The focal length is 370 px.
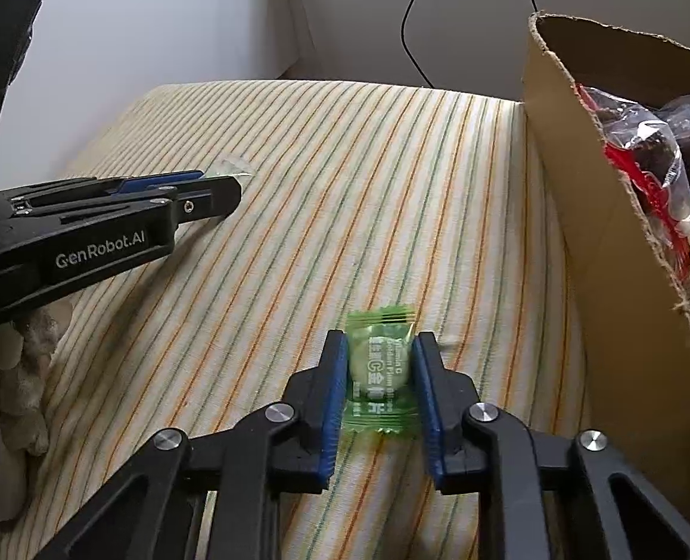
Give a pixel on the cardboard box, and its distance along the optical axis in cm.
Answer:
[599, 207], 9.5 cm

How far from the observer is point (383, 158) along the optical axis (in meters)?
0.18

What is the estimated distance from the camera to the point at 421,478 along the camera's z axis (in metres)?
0.10

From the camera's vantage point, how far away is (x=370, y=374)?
11.6cm

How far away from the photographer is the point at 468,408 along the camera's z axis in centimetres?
7.9

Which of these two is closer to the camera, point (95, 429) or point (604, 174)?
point (604, 174)

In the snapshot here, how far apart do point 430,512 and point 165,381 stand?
109 mm

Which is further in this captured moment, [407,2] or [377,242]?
[407,2]

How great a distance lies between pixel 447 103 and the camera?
0.20 metres

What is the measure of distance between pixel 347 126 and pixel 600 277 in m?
0.16

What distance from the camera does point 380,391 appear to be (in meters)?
0.11

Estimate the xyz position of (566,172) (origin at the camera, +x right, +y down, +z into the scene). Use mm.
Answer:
(91, -44, 127)

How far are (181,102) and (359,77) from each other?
14.44 inches

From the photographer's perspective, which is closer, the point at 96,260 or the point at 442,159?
the point at 96,260

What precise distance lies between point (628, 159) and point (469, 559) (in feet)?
0.43

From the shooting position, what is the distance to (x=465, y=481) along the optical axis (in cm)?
6.7

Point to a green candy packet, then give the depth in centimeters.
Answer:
(379, 371), 11.6 centimeters

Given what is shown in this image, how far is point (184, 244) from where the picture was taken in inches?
6.68

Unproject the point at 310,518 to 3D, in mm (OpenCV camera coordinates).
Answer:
(-13, 77, 99)
